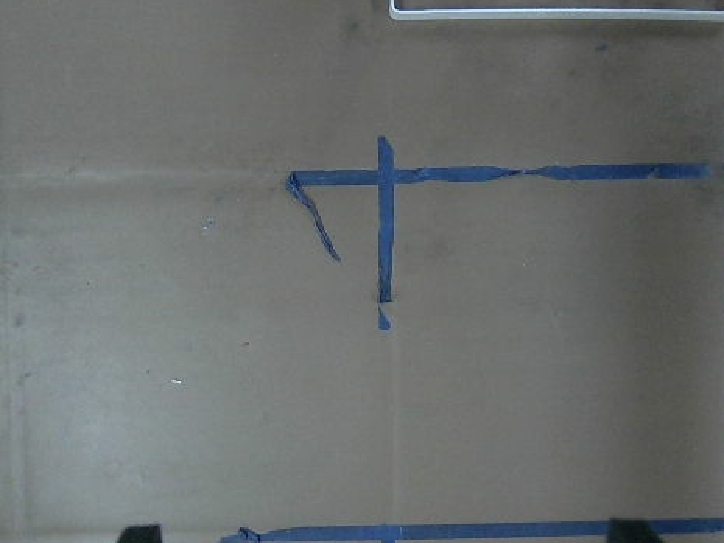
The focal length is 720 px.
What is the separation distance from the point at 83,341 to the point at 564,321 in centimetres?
32.0

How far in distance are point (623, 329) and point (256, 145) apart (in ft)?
0.896

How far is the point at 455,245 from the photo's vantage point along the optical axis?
0.484 meters

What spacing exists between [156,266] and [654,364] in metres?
0.339

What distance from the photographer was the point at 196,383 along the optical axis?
1.566ft

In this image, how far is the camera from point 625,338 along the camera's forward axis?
1.616 ft

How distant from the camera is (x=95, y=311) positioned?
472 millimetres

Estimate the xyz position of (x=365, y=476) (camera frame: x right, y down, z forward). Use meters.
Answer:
(0.002, 0.138, 0.486)

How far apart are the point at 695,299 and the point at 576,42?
0.188 metres

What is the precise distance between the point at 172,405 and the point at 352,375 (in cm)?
12.2

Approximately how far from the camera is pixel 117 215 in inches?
18.54

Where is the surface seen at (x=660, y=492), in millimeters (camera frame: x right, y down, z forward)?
(202, 149, 497)

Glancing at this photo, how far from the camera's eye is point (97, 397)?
0.474 m

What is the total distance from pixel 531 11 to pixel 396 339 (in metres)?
0.232

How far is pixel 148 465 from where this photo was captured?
477 mm

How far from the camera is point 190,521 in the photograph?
0.480 meters

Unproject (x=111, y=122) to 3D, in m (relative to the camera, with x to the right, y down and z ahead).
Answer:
(-0.164, -0.098, 0.469)

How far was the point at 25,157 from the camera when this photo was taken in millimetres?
466
